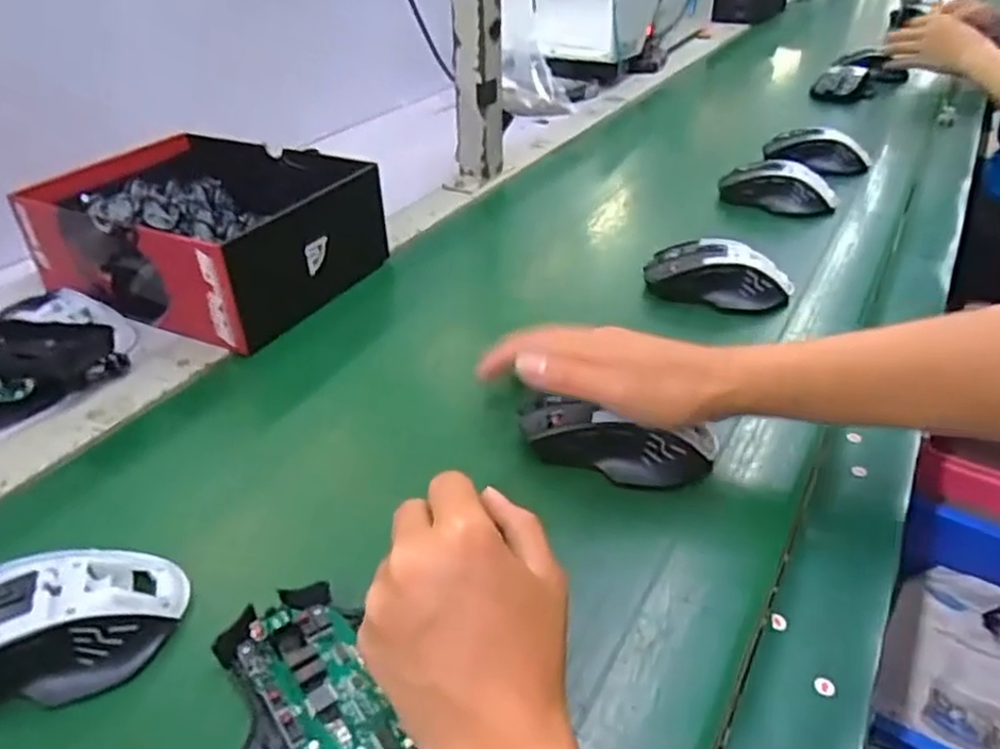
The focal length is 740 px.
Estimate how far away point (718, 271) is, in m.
0.58
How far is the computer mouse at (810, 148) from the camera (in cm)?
84.7
